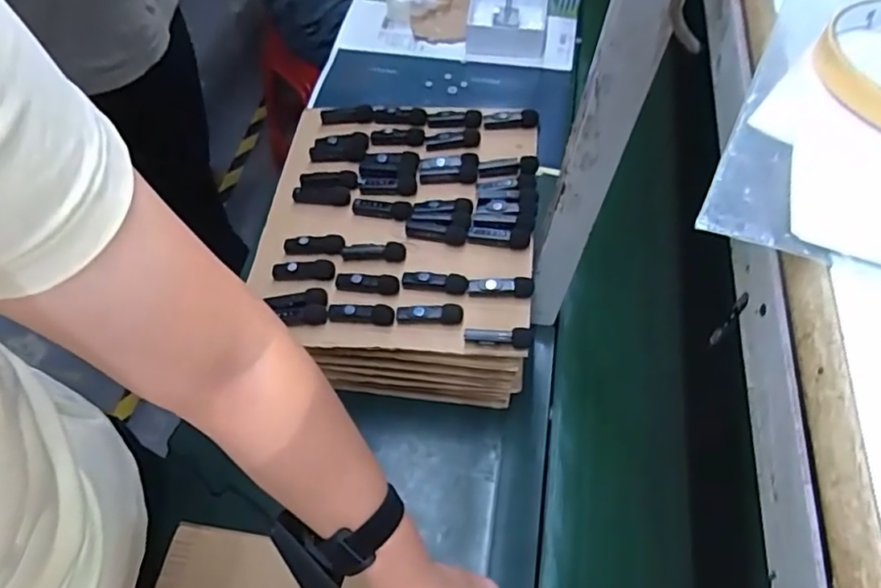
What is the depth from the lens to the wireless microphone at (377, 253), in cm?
59.7
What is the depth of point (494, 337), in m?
0.54
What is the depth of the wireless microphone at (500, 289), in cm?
56.5
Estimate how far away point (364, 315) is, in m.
0.55
